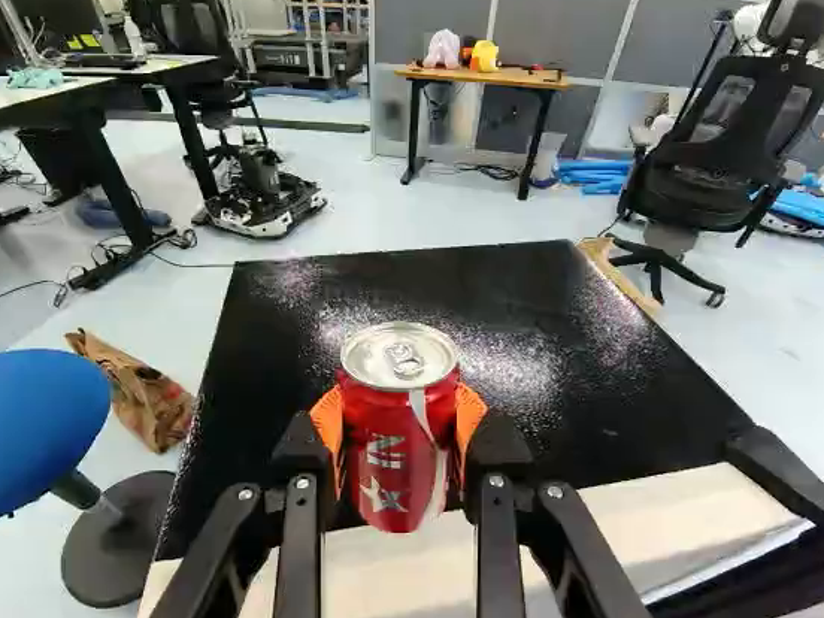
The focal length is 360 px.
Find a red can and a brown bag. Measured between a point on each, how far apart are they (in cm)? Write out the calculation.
Red can: pixel (400, 364), depth ≈ 16.5 cm
Brown bag: pixel (151, 403), depth ≈ 97.8 cm
Offset across the image ≈ 70.4 cm
Depth offset = 97.8 - 16.5 = 81.3 cm
Total distance = sqrt(offset across the image^2 + depth offset^2) = sqrt(70.4^2 + 81.3^2) = 107.5 cm
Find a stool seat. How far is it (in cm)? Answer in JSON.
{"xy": [9, 421], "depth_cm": 50.4}
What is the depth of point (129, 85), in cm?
142.0
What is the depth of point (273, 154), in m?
1.993
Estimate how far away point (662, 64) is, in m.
2.316
